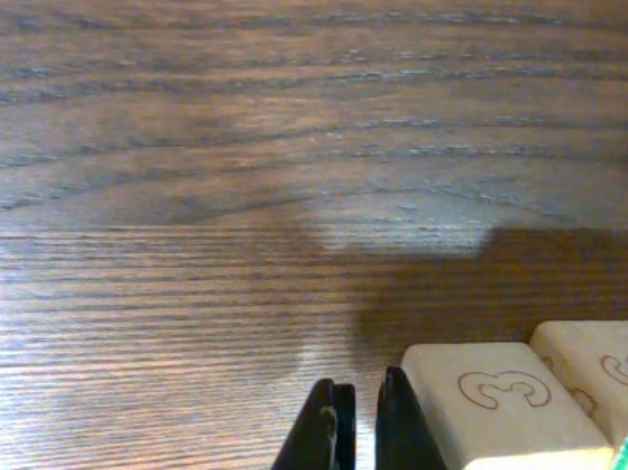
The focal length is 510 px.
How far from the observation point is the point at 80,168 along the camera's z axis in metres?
0.08

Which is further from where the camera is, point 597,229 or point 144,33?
point 597,229

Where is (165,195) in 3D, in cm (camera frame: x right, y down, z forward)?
(-2.4, -0.7, 8.4)

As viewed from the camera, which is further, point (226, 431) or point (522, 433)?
point (226, 431)

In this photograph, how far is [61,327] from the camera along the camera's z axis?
9.2 centimetres

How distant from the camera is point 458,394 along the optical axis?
0.300 feet

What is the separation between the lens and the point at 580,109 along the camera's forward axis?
89 millimetres

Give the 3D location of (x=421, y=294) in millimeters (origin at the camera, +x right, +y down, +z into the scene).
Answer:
(22, 12, 101)

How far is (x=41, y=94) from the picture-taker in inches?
2.96

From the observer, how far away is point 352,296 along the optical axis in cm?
9.9

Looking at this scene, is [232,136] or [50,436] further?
[50,436]

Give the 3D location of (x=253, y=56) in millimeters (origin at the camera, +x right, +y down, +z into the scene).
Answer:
(-9, -27, 77)

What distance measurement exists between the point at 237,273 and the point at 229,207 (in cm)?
1.3

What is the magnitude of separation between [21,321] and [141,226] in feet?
0.09

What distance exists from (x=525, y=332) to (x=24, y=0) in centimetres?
10.9

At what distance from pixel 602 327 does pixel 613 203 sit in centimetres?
2.9

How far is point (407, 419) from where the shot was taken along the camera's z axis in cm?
7.6

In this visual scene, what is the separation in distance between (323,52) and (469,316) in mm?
62

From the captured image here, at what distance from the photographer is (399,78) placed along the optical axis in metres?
0.08

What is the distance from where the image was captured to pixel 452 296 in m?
0.10
